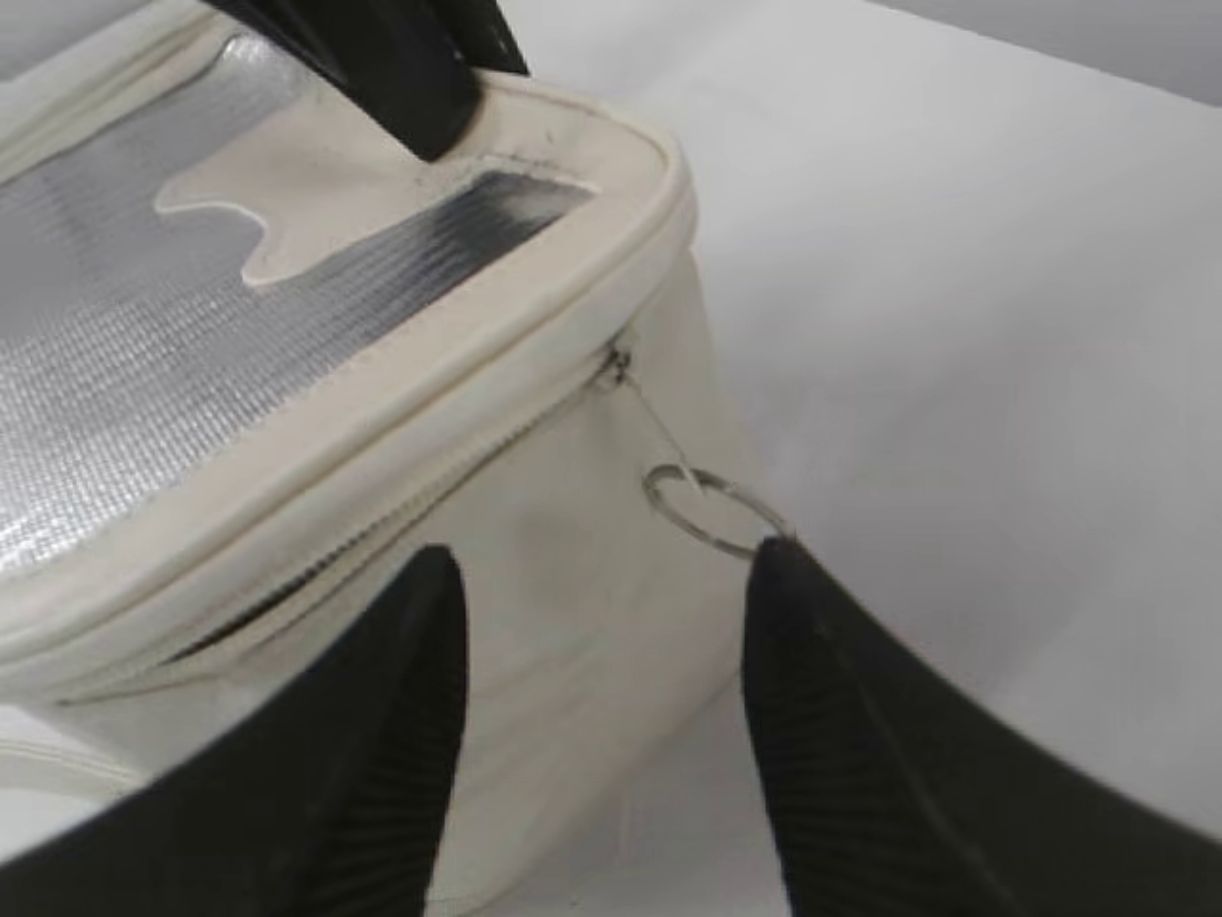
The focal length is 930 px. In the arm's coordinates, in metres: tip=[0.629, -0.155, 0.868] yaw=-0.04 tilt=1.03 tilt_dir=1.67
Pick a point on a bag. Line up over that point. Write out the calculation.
Bag: at (333, 400)
Spot straight below the gripper: (721, 813)
Offset right in the picture ≈ -0.036 m
Offset up in the picture ≈ 0.033 m
Picture right, in the arm's axes = (cos(yaw), sin(yaw)) = (cos(-0.04), sin(-0.04)) = (0.999, -0.040)
Picture up, in the arm's axes = (-sin(yaw), cos(yaw)) = (0.040, 0.999)
Move = offset right × picture right + offset up × picture up = -0.036 × (0.999, -0.040) + 0.033 × (0.040, 0.999) = (-0.035, 0.034) m
New position = tip + move = (0.629, -0.155) + (-0.035, 0.034) = (0.594, -0.121) m
Length of the move = √((-0.035)² + 0.034²) = 0.049 m
Lined up before moving (within 0.02 m)? 0.049 ≥ 0.02, so no
